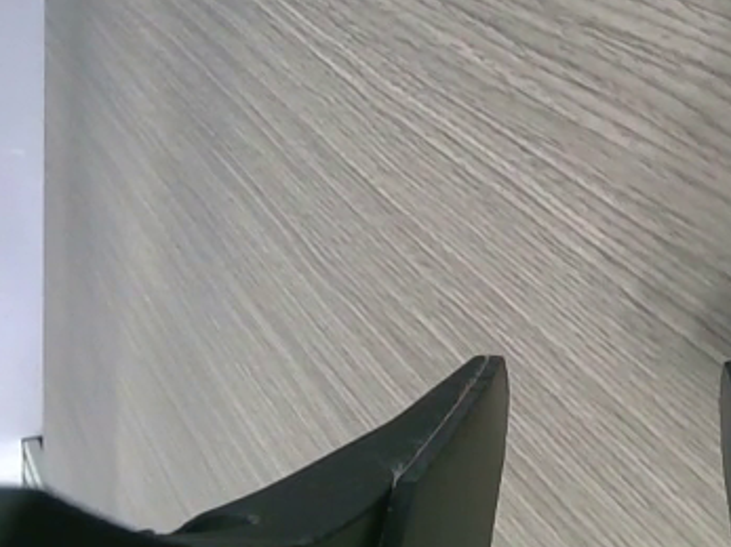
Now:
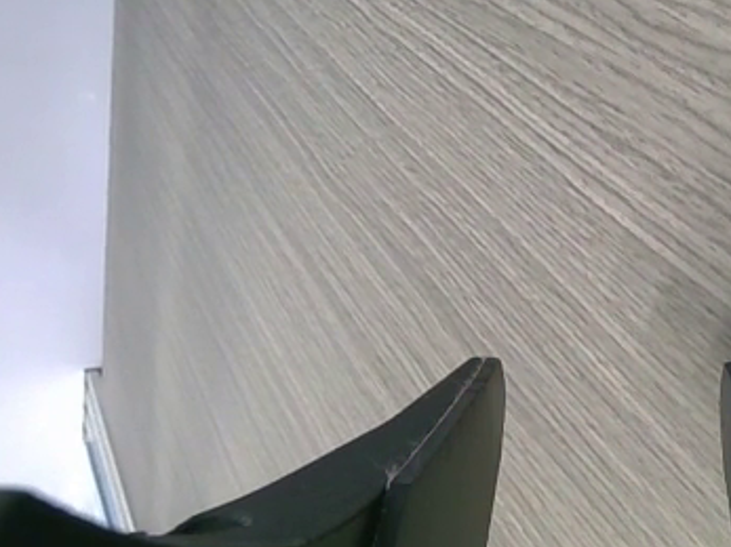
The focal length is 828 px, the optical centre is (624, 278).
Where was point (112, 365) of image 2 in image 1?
[54, 432]
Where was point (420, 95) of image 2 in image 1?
[433, 185]
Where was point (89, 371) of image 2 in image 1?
[27, 440]
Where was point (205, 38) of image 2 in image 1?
[159, 101]
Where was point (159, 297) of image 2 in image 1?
[111, 371]
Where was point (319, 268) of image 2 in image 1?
[311, 359]
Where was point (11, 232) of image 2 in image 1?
out of view
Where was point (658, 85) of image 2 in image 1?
out of view
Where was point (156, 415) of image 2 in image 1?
[113, 496]
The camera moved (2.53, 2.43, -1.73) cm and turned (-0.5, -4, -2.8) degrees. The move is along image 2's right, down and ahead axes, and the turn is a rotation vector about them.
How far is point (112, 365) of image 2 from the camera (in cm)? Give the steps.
Match in image 1: (54, 432)
Lens distortion: too large to triangulate
Depth by eye: about 67.1 cm
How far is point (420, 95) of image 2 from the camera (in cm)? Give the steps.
Match in image 1: (433, 185)
Lens distortion: small
Corrected for the turn = (433, 185) rotated by (0.5, 4, 2.8) degrees = (498, 171)
Disparity in x = 498 - 420 = 78 px
Pixels from centre = 498 - 624 = -126 px
Depth = (focal length * move right - pixels from centre * move ahead) / disparity = (828 * 2.53 - (-126) * (-1.73)) / 78 = (2094.84 - 217.98) / 78 = 1876.86 / 78 = 24.1 cm
